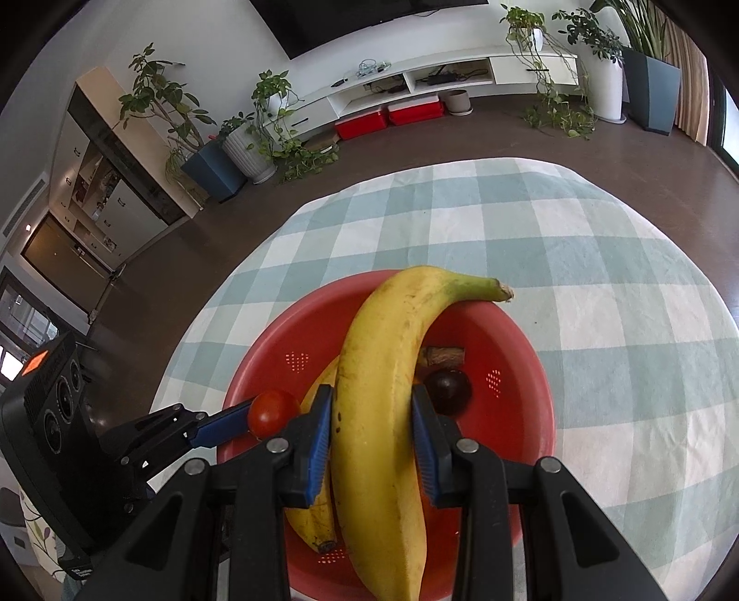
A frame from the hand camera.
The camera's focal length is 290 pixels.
As for the dark round fruit at pixel 448,386 and the large yellow banana at pixel 384,398, the farther away is the dark round fruit.
In camera coordinates, the brown floor at pixel 324,185 has a depth of 1.453 m.
The spot at 318,121 lies at roughly 1.470 m from the camera.
The estimated depth of the spot at 578,321 from the camera is 0.162 m.
By my estimate, the spot at 587,277 is 0.173 m from the camera.
In this image, the depth of the spot at 347,412 is roughly 0.101 m.
